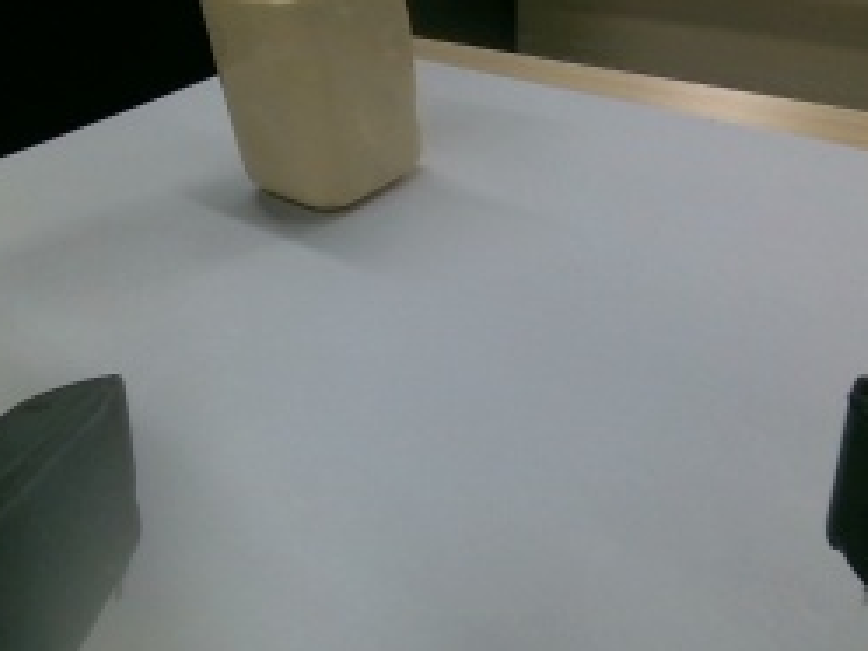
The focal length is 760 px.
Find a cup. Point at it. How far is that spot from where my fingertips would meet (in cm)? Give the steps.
Where the fingertips would meet: at (474, 414), depth ≈ 11.2 cm
Cup: at (306, 15), depth ≈ 33.9 cm
Forward = object depth − fingertip depth = 33.9 − 11.2 = 22.7 cm
Right of the fingertips ≈ -5.7 cm
Down from the fingertips ≈ -16.2 cm
Distance = √(forward² + right² + down²) = √(22.7² + (-5.7)² + (-16.2)²) = 28.5 cm
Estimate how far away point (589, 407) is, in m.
0.267
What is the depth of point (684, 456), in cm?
24.4
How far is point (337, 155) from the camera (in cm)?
38.3
